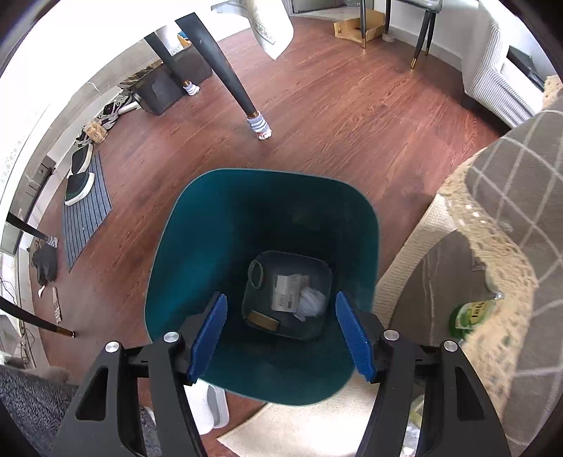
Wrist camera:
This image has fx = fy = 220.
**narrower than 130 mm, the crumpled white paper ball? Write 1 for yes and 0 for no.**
1

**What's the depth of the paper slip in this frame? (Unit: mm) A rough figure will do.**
426

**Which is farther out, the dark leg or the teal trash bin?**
dark leg

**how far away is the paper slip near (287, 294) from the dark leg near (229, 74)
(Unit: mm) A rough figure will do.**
509

